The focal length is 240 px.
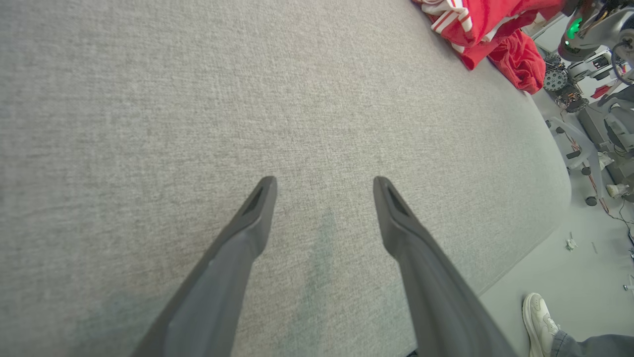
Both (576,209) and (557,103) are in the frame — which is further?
(557,103)

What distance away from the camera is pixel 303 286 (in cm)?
11.9

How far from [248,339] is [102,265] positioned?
6.5 centimetres

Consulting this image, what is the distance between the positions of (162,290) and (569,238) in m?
1.754

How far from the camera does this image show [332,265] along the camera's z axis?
129 mm

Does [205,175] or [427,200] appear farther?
[427,200]

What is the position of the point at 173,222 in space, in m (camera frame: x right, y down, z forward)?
(-0.057, 0.021, 0.095)

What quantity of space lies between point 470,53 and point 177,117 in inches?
12.67

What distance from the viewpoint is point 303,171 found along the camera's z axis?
5.11 inches

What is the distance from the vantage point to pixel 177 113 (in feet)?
0.345

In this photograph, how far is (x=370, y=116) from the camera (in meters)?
0.166

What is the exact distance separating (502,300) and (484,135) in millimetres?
749

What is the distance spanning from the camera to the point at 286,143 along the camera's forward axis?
0.128 meters

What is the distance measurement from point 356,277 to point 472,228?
0.444 ft

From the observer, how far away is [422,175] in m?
0.181

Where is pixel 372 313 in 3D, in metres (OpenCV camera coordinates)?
(0.034, 0.085, 0.141)

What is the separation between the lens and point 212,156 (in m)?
0.108

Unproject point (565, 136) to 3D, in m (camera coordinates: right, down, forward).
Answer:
(1.779, -0.238, 1.623)

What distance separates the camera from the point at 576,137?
159.1 centimetres

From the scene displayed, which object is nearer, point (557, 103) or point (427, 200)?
point (427, 200)

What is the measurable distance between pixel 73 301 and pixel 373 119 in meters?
0.172

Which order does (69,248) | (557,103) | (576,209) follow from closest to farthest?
(69,248)
(576,209)
(557,103)

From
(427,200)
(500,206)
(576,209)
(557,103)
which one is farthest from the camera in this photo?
(557,103)
